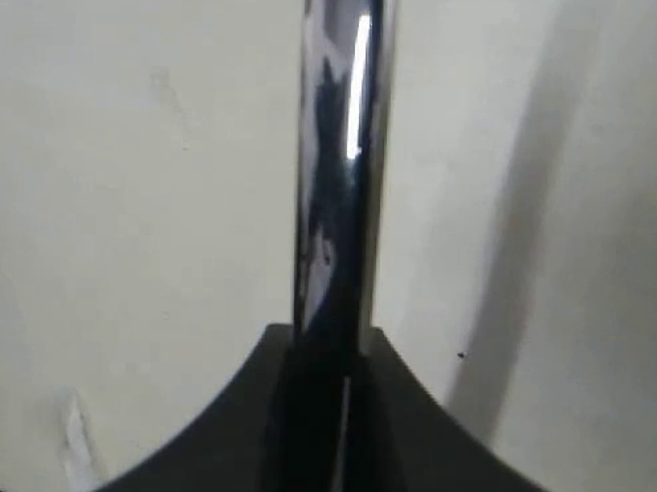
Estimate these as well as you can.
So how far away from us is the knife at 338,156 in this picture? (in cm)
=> Roughly 9.2cm.
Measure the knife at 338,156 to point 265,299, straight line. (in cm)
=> Roughly 12.0cm.
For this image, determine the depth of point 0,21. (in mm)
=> Roughly 229mm.
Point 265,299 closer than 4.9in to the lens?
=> No.
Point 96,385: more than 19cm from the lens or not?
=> Yes.
